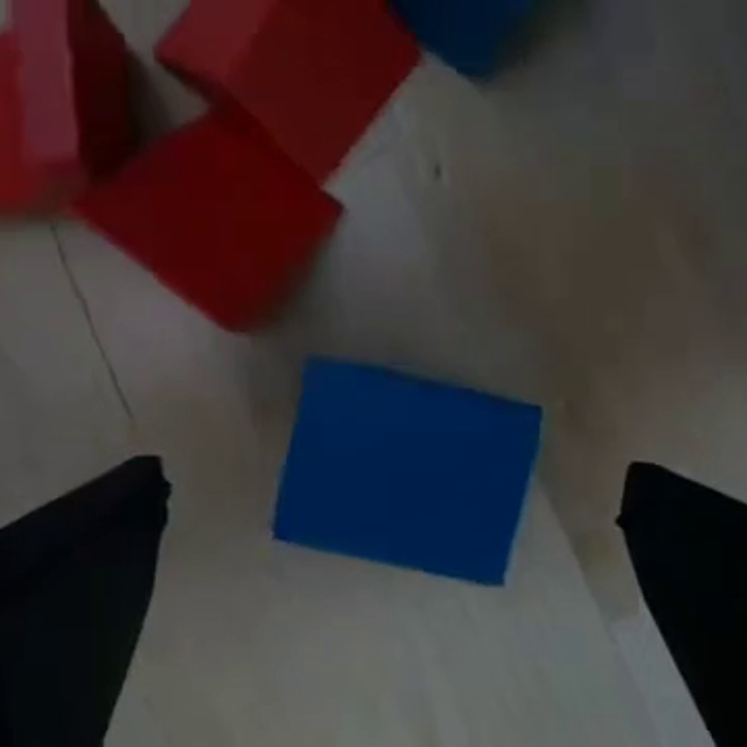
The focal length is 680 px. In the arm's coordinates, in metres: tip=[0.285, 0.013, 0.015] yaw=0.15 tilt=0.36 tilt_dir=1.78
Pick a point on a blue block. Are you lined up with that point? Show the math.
Blue block: pixel (407, 472)
Going straight down, the gripper lands at: (392, 490)
Error right in the image ≈ 0.002 m
Error up in the image ≈ 0.003 m
Image right, in the arm's axes = (cos(yaw), sin(yaw)) = (cos(0.15), sin(0.15)) = (0.989, 0.149)
Image up, in the arm's axes = (-sin(yaw), cos(yaw)) = (-0.149, 0.989)
Move = error right × image right + error up × image up = 0.002 × (0.989, 0.149) + 0.003 × (-0.149, 0.989) = (0.002, 0.003) m
Goal = tip + move = (0.285, 0.013) + (0.002, 0.003) = (0.287, 0.016) m
Length of the move = √(0.002² + 0.003²) = 0.004 m
Lined up (within 0.02 m)? 0.004 < 0.02, so yes
